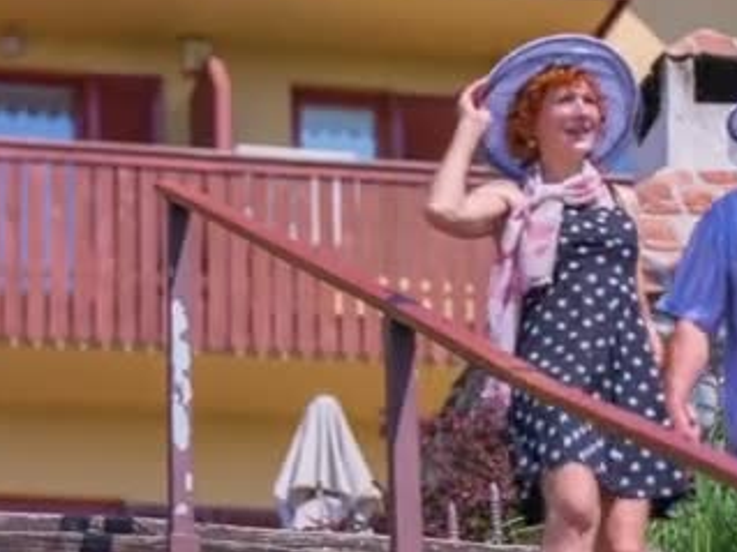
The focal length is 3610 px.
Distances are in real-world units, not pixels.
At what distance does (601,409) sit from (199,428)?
14.6 meters

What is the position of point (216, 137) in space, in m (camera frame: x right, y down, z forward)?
(-0.92, -0.83, 21.79)

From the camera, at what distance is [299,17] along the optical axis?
22.8 metres

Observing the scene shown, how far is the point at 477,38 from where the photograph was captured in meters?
23.2

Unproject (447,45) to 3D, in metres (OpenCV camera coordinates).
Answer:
(0.50, -1.48, 23.20)

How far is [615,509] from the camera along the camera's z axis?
26.8ft

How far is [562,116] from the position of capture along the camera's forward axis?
8.57m

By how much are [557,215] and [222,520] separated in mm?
12727

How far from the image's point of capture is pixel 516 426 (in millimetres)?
8365

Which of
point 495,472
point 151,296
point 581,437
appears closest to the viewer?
point 581,437

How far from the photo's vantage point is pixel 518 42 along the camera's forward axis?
922 inches

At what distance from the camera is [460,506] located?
15734mm

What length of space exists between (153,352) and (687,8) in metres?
4.94

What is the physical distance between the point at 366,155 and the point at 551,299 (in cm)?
1449

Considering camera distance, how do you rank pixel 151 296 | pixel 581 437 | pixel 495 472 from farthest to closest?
pixel 151 296
pixel 495 472
pixel 581 437

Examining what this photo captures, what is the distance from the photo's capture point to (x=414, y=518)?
8.23m

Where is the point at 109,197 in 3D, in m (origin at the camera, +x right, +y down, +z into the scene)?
(-1.48, -0.45, 20.69)

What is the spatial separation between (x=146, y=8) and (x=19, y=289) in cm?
283

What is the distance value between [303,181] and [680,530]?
7541 mm

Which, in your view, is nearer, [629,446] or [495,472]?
[629,446]

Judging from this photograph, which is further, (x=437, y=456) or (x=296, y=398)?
(x=296, y=398)

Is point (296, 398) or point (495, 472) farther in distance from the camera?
point (296, 398)

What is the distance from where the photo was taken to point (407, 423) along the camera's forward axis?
8404mm
